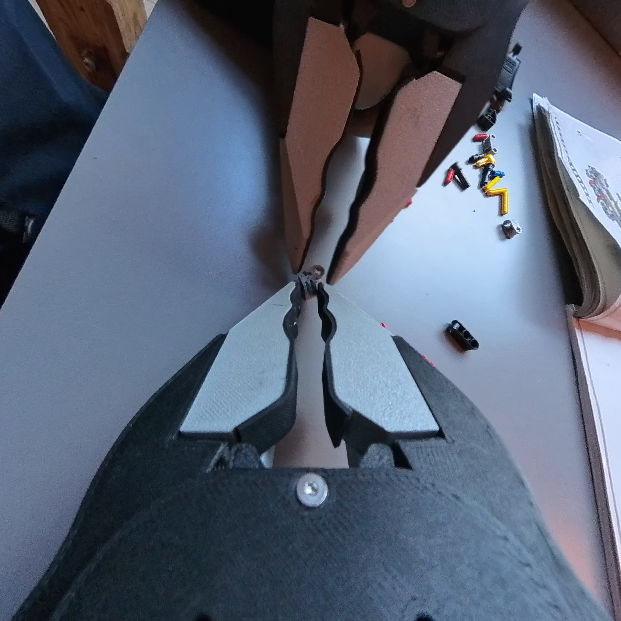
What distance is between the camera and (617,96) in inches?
14.48

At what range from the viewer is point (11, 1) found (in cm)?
14.2

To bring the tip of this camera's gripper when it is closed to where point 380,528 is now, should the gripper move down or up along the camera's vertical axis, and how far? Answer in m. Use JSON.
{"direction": "down", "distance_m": 0.051}

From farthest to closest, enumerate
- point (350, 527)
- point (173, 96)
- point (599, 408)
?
point (599, 408), point (173, 96), point (350, 527)

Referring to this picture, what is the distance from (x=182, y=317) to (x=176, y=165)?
9.4cm

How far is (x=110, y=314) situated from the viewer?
5.04 inches

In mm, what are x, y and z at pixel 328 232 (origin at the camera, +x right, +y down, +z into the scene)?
(12, -53, 176)

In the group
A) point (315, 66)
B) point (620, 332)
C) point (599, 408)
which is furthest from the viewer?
point (620, 332)

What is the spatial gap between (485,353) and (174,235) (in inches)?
8.63

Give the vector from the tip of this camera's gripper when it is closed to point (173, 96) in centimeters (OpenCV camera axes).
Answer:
(-8.8, -12.4, 1.5)

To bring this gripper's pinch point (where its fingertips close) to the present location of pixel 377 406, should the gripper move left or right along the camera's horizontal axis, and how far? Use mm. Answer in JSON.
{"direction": "right", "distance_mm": 18}

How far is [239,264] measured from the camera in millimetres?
153

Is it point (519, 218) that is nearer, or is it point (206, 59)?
point (206, 59)

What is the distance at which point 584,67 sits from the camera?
359 mm

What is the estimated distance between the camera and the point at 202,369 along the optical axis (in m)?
0.081

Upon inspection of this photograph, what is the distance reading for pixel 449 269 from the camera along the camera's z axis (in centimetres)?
19.8

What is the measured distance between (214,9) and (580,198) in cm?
33.2

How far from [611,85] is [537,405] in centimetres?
50.4

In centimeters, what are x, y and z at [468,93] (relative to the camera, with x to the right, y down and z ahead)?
(6.6, -9.0, 10.8)

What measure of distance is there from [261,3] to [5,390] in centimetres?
27.6

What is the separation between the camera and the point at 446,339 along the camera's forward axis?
0.181m

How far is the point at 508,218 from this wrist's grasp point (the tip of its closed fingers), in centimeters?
20.7

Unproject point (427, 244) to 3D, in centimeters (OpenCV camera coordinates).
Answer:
(8.9, -5.1, 19.9)

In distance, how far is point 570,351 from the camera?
213mm

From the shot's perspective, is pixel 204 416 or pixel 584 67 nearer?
pixel 204 416

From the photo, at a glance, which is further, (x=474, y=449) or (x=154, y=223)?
(x=154, y=223)
